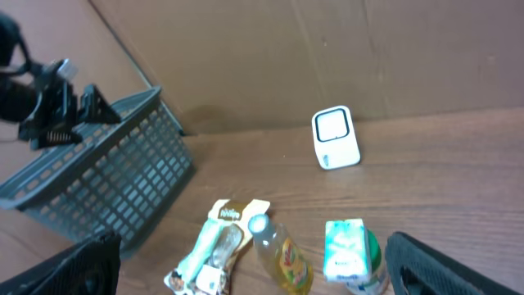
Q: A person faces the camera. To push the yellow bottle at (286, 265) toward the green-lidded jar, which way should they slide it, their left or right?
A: left
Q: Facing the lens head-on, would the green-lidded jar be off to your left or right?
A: left
